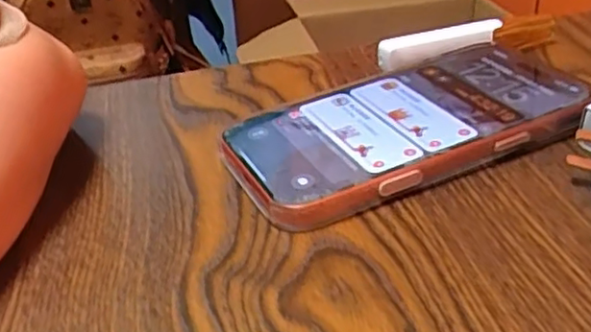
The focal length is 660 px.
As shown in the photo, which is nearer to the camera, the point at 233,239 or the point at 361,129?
the point at 233,239

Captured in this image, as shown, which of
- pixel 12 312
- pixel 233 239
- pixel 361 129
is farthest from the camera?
pixel 361 129

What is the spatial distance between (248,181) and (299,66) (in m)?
0.128

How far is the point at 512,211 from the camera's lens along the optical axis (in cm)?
25.7

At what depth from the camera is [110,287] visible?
23.5 cm

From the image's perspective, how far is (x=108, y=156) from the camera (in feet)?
1.036

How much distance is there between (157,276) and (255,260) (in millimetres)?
36

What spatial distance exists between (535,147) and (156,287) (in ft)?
0.566

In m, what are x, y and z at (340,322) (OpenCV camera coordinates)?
(0.015, 0.051, 0.214)

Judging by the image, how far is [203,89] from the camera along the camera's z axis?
0.367m

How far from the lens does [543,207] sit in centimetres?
26.0

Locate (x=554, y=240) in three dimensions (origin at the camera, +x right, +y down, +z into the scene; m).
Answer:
(0.094, 0.027, 0.241)

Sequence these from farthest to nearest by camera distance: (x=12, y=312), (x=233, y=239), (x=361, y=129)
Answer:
1. (x=361, y=129)
2. (x=233, y=239)
3. (x=12, y=312)

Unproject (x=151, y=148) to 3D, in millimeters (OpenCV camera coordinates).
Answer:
(-70, -9, 319)

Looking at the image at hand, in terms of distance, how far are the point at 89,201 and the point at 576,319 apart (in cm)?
19.4

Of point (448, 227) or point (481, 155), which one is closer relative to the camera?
point (448, 227)

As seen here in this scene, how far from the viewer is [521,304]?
0.215 metres

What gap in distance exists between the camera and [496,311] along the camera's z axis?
21.4 cm

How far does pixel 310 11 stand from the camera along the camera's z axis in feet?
3.240

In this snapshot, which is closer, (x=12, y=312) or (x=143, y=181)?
(x=12, y=312)

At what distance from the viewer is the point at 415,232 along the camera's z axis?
9.82 inches

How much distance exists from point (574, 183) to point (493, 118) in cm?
4.4

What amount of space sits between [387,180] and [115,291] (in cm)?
11.1
